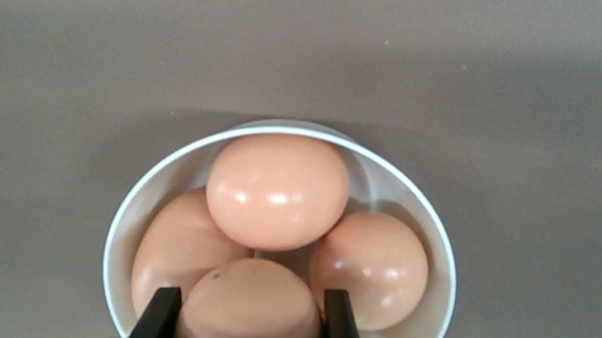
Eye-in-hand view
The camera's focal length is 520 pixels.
- Can the hand, opened 20 mm, get around the top egg at column 276, row 191? (yes/no)
- No.
- How far does the top egg at column 276, row 191 lie from the point of view of this shot? Answer in millimetres.
- 158 mm.
